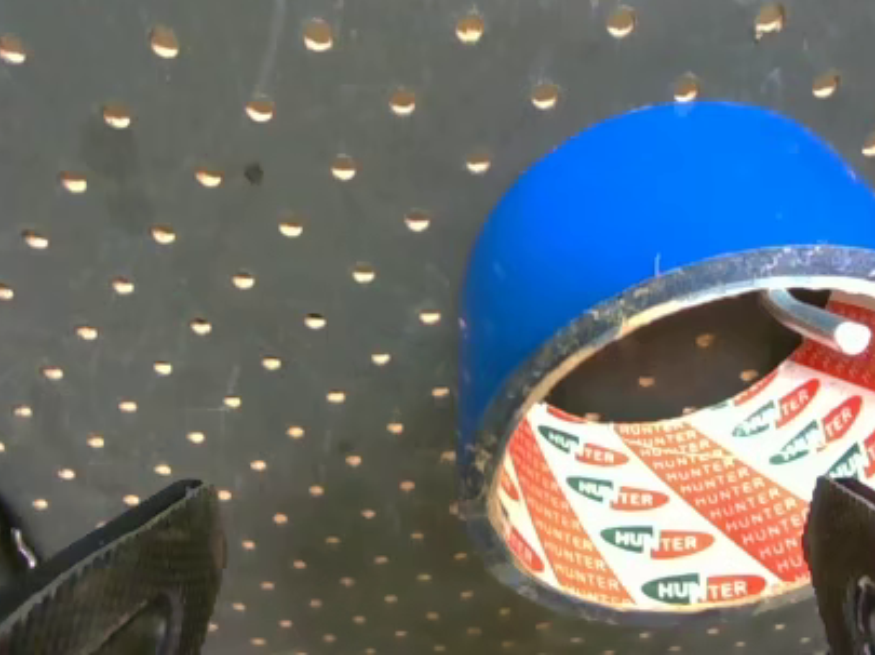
**How far must I translate sideways so my jaws align with the pegboard at (204,89) (centimeters)?**
left: 5.9 cm

**Would moving the gripper 8.3 cm in its pointing direction leave it still before the pegboard at (204,89)? Answer yes or no.**
no

